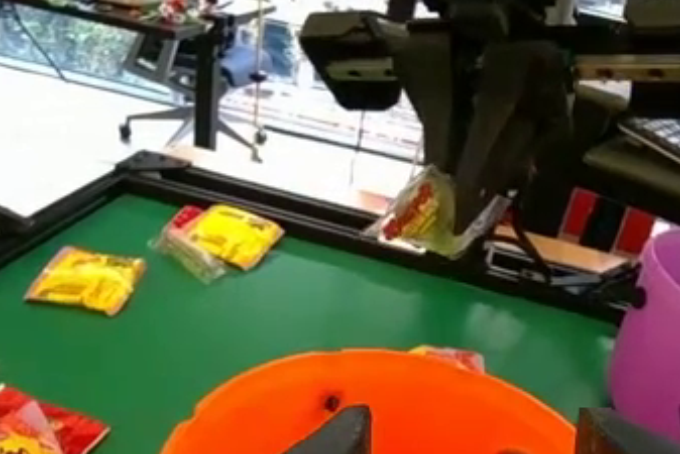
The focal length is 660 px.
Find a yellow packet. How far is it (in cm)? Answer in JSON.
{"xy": [87, 279], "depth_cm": 52.8}
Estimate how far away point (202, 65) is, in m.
2.12
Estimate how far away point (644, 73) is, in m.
0.27
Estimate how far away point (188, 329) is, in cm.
51.1
